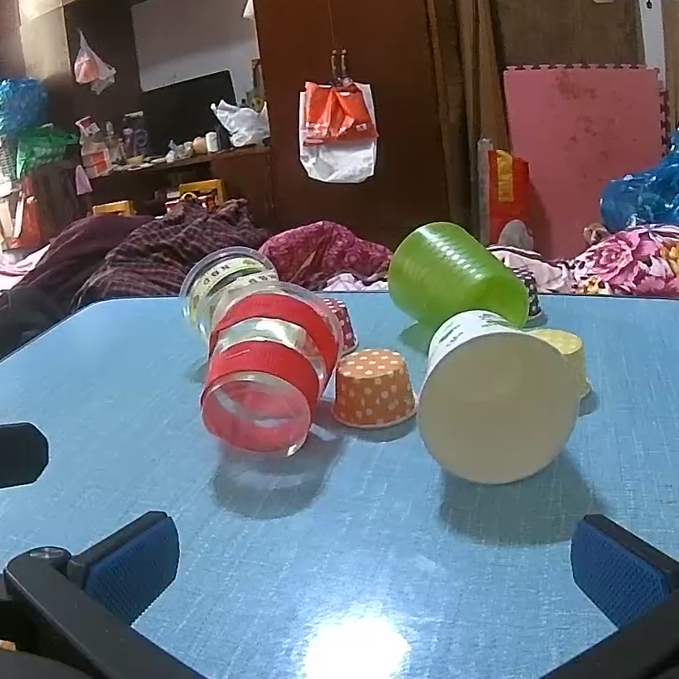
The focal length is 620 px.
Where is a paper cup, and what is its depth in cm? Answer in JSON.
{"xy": [497, 411], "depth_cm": 25.7}
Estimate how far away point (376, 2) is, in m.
2.031
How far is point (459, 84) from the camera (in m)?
2.293
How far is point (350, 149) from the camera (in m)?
2.265
